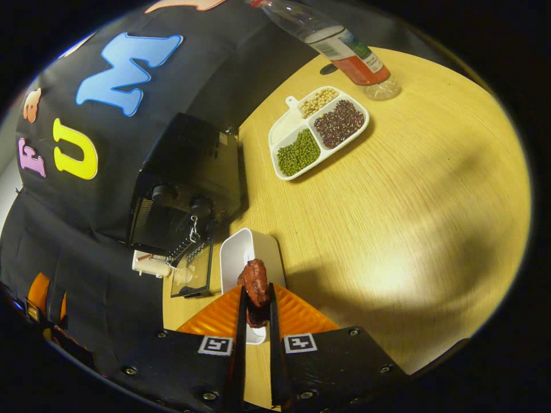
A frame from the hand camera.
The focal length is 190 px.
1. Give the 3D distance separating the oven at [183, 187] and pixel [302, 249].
195 mm
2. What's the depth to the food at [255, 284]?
121 mm
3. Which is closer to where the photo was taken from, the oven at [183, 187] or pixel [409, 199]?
pixel [409, 199]
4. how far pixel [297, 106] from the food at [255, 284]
301 mm
